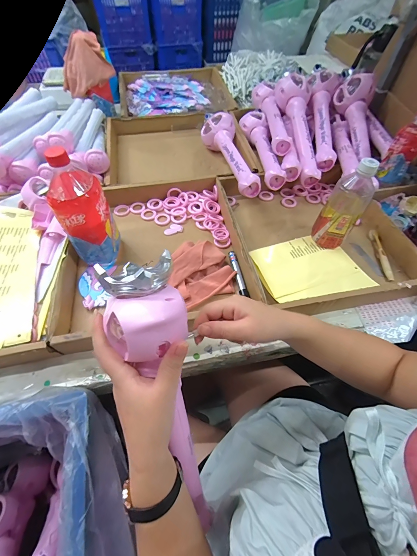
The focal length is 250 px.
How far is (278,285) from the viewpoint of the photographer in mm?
485

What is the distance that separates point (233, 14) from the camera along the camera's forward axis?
1.628m

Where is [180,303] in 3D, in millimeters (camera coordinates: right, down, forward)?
(-28, 25, 247)

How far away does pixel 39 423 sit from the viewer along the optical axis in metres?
0.352

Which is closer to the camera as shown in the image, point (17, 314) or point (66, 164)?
point (66, 164)

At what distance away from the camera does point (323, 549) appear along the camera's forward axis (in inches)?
6.43

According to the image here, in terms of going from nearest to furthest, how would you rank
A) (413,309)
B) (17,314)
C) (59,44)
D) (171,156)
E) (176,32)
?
(17,314) < (413,309) < (171,156) < (59,44) < (176,32)

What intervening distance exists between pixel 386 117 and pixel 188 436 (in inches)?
35.64

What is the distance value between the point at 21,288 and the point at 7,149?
13.53 inches

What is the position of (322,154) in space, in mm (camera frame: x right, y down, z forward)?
(278, -301, 612)

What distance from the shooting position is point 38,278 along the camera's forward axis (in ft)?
1.516

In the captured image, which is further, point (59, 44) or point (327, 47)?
point (327, 47)

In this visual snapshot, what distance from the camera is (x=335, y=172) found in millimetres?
654

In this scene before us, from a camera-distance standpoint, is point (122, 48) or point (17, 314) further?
point (122, 48)

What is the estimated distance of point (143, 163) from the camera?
0.729 m

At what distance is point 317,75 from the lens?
70.1 centimetres

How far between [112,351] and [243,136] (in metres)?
0.701

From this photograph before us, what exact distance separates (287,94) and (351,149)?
229mm

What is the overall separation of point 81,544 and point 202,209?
58.3 cm

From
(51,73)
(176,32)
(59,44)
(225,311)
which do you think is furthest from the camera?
(176,32)

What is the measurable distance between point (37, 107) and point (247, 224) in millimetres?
663

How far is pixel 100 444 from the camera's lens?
1.172ft

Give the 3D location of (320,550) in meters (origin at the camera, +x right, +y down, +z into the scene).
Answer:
(0.073, 0.178, 0.163)
